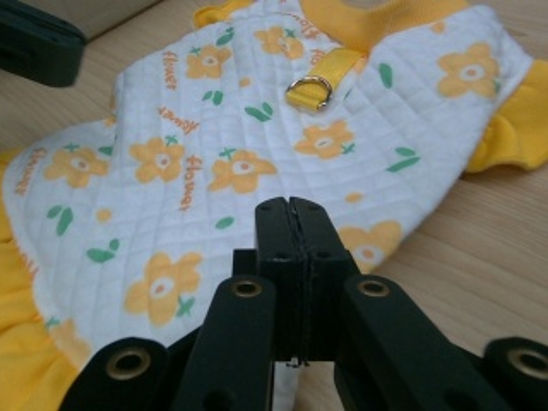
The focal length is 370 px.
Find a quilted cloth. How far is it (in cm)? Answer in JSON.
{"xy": [136, 192], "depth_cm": 17.6}
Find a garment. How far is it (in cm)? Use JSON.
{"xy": [112, 226], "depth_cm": 16.3}
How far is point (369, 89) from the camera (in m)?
0.186
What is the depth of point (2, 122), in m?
0.248
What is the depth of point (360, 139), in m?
0.176
